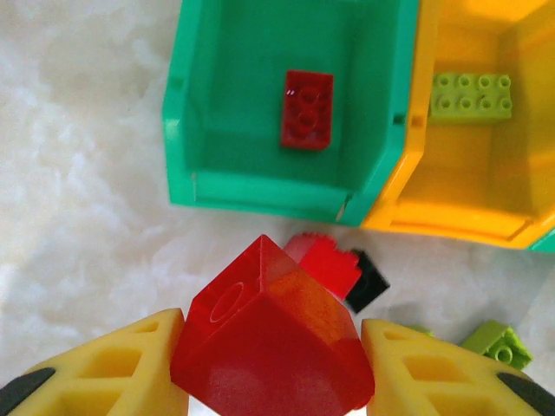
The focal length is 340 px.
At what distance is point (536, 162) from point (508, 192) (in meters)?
0.027

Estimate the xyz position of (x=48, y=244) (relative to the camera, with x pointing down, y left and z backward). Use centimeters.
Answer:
(2.3, 14.8, -22.4)

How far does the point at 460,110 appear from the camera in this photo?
0.238m

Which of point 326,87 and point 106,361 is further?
point 326,87

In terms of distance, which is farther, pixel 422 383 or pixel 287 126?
pixel 287 126

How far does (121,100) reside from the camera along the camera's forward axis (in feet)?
0.762

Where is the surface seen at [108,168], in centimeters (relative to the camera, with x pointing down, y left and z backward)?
(-2.9, 11.0, -23.0)

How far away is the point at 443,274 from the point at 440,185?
0.223 feet

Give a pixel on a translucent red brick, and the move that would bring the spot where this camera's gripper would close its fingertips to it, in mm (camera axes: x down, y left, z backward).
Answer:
(268, 354), offset (-3, 2, 20)

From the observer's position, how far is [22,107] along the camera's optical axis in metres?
0.224

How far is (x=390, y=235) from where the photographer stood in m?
0.256

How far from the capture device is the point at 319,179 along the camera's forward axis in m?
0.244

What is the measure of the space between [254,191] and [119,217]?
3.87 inches

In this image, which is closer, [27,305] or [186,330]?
[186,330]

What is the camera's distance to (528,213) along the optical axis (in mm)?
223

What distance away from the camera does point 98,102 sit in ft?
0.755

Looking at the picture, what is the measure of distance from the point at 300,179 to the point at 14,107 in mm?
197

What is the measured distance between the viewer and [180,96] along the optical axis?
0.161 metres
